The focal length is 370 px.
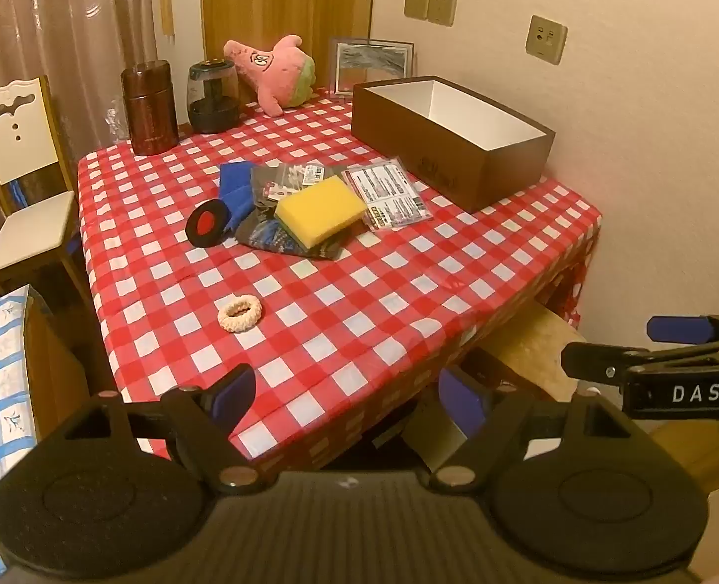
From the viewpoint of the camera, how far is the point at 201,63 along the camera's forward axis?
0.64 meters

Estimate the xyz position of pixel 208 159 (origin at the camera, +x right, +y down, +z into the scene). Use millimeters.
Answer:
(-296, -261, 652)

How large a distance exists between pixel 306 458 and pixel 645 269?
73.0 centimetres

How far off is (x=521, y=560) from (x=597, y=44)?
0.79m

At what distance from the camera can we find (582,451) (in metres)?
0.06

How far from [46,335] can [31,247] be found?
1.195 ft

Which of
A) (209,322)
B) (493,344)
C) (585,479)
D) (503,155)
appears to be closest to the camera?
(585,479)

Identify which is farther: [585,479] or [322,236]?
[322,236]

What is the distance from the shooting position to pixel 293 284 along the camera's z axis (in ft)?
1.47

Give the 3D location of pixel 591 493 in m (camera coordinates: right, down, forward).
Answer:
(0.040, 0.035, 0.047)

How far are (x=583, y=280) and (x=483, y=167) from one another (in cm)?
43.8

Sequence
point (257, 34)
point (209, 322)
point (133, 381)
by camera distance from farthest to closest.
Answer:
point (257, 34) → point (209, 322) → point (133, 381)

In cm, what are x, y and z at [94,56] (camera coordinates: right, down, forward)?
(-109.9, -97.3, 99.9)

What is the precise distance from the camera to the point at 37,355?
2.217 ft

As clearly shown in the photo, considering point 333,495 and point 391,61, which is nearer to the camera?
point 333,495

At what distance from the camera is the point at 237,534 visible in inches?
1.71

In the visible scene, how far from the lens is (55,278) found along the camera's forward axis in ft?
4.39

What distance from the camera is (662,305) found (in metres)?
0.59

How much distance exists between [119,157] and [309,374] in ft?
2.19

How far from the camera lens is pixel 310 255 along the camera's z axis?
477 mm

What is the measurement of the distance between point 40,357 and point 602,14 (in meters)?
1.50

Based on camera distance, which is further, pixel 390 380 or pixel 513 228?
pixel 513 228

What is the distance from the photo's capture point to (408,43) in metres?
0.80
